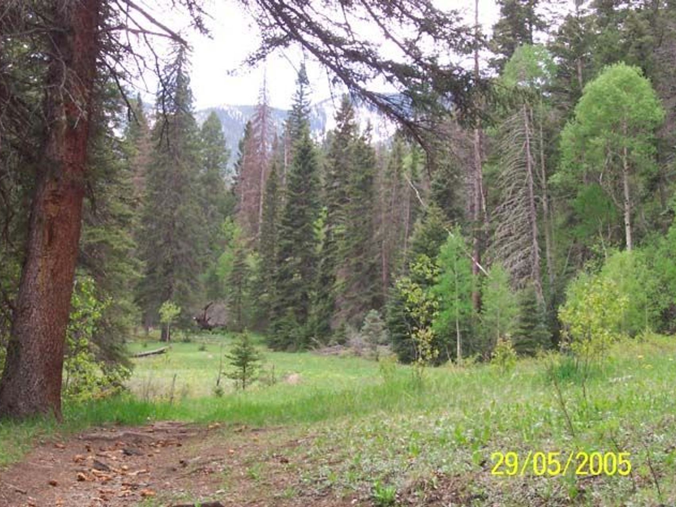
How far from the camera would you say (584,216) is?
114 ft

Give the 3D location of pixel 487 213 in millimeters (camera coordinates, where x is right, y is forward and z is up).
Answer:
(7887, 32916, 2106)

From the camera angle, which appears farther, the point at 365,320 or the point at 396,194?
the point at 396,194

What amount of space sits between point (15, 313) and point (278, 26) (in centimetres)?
462

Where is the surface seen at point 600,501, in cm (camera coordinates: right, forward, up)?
(125, 299, -118)

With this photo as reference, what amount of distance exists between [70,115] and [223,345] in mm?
32599

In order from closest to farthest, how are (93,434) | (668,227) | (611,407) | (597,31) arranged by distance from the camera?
(611,407) → (93,434) → (668,227) → (597,31)

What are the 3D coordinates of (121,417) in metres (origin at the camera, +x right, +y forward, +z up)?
(-2.82, 8.08, -2.14)

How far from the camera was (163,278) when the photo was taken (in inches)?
1727

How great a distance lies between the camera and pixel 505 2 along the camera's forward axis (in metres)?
12.9

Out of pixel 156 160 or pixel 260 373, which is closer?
pixel 260 373

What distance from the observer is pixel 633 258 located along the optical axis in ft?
80.4

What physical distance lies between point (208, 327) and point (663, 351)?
1705 inches

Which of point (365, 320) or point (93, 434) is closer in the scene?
point (93, 434)

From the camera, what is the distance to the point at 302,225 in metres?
46.2

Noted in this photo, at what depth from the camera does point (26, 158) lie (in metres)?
7.33

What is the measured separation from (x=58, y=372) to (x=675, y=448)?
626 centimetres

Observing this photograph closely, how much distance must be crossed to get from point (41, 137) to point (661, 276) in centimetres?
2315

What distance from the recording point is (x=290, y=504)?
3975 millimetres

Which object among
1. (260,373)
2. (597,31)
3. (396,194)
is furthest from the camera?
(396,194)

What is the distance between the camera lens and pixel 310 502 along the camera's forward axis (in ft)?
13.0

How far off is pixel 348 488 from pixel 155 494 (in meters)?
1.58

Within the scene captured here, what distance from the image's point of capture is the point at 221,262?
2310 inches
